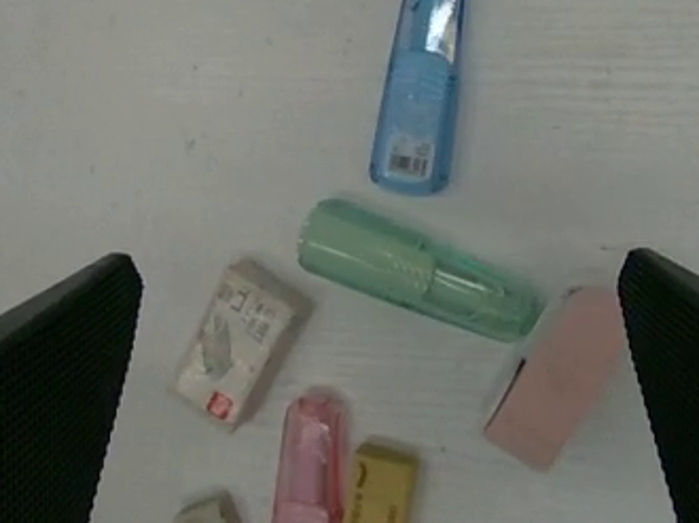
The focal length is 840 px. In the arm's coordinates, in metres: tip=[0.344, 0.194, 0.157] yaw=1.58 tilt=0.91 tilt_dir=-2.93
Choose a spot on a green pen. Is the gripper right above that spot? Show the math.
Green pen: at (373, 255)
Where the gripper would land: (492, 204)
Offset right in the image ≈ -0.039 m
Offset up in the image ≈ -0.017 m
Image right, in the arm's axes = (cos(yaw), sin(yaw)) = (cos(1.58), sin(1.58)) = (-0.009, 1.000)
Image up, in the arm's axes = (-sin(yaw), cos(yaw)) = (-1.000, -0.009)
Move = offset right × image right + offset up × image up = -0.039 × (-0.009, 1.000) + (-0.017) × (-1.000, -0.009) = (0.017, -0.039) m
Goal = tip + move = (0.344, 0.194) + (0.017, -0.039) = (0.361, 0.155) m
Length of the move = √(0.017² + (-0.039)²) = 0.043 m
Lined up (within 0.02 m)? 0.043 ≥ 0.02, so no
